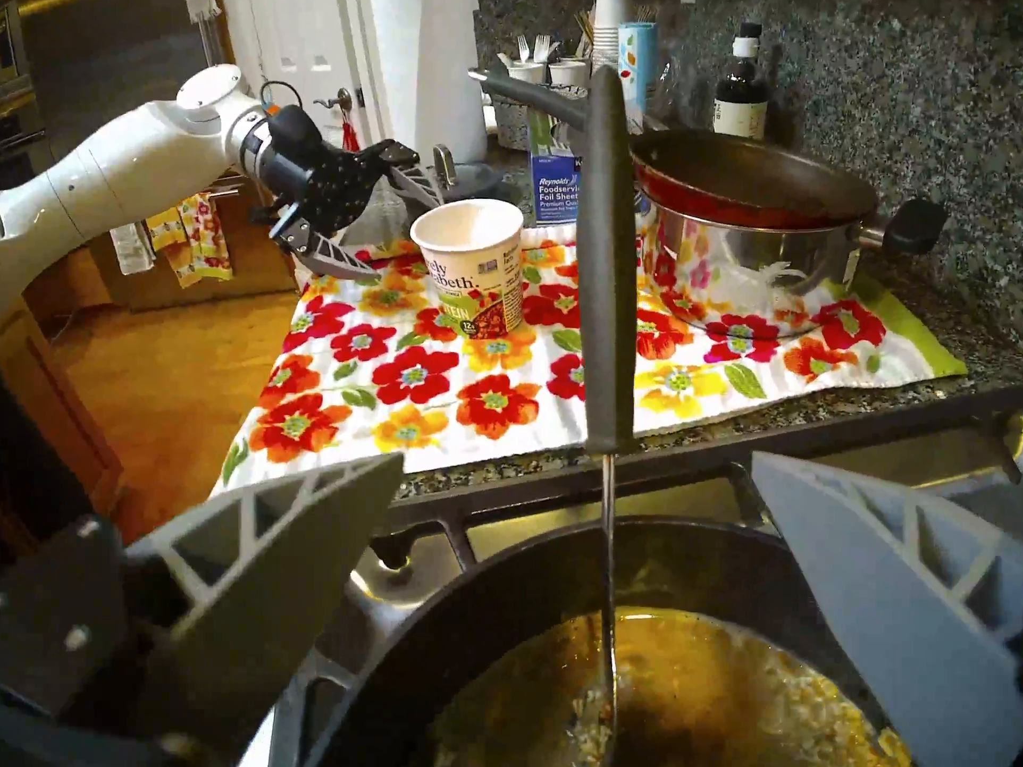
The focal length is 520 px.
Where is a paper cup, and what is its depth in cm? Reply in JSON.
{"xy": [476, 254], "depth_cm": 38.3}
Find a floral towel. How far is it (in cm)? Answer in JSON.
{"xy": [376, 376], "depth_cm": 39.7}
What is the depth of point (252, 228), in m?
2.16
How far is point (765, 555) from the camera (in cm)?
13.4
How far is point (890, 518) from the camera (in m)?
0.07
